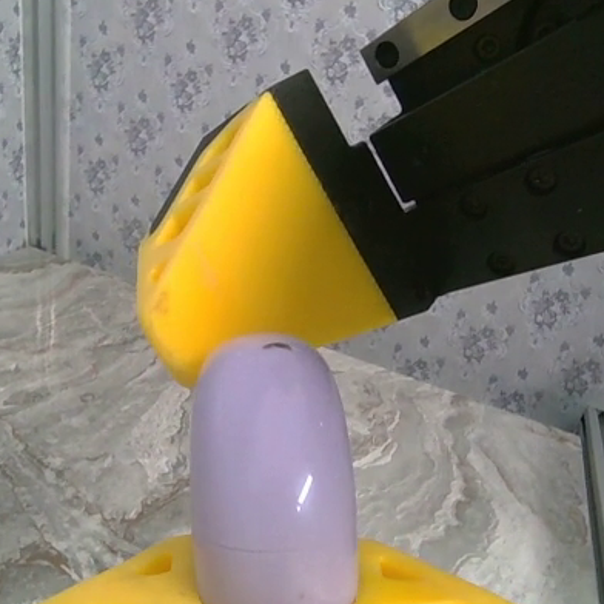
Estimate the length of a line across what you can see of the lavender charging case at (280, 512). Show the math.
True size: about 1.9 cm
Edges: (193, 516), (356, 510)
Size in the image = sqrt((356 - 193)^2 + (516 - 510)^2) = 163 px
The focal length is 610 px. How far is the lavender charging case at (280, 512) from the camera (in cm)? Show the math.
Distance from the camera = focal length * true size / size in the image = 610 * 1.9 / 163 = 7.1 cm
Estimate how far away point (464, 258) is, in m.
0.142
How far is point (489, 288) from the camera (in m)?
0.667
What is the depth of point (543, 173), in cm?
12.1
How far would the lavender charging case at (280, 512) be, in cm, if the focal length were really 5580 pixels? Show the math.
Distance from the camera = focal length * true size / size in the image = 5580 * 1.9 / 163 = 65.0 cm
